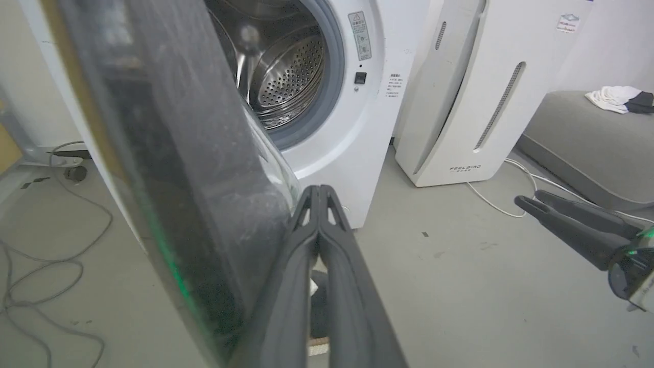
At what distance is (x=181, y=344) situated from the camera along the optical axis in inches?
20.15

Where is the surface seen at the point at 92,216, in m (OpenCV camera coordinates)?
(-0.715, 0.123, 0.753)

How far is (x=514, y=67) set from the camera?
69.0 centimetres

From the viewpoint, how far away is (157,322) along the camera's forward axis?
0.542 meters

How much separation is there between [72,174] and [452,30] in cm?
134.5

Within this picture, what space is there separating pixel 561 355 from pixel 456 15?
92.0 centimetres

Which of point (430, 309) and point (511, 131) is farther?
point (511, 131)

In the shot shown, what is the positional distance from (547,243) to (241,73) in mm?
1154

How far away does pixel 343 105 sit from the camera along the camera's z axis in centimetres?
51.1

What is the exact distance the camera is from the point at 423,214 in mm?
883

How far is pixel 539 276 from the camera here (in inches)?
27.98

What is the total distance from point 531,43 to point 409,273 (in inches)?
28.80

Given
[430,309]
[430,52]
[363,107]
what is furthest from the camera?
[430,52]

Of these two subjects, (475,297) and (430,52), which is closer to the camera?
(475,297)

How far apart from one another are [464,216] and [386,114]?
0.593 metres

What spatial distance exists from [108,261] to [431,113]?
1.066m

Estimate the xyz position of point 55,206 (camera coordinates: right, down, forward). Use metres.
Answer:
(-0.871, 0.095, 0.774)

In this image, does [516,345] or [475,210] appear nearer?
[516,345]

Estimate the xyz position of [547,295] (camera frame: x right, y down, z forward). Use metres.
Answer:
(0.637, 0.334, 0.664)

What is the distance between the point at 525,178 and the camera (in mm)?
1101

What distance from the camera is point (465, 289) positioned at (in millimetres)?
668

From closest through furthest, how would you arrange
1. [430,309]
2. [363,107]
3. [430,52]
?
[363,107], [430,309], [430,52]

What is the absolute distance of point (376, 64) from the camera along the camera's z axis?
46.8cm
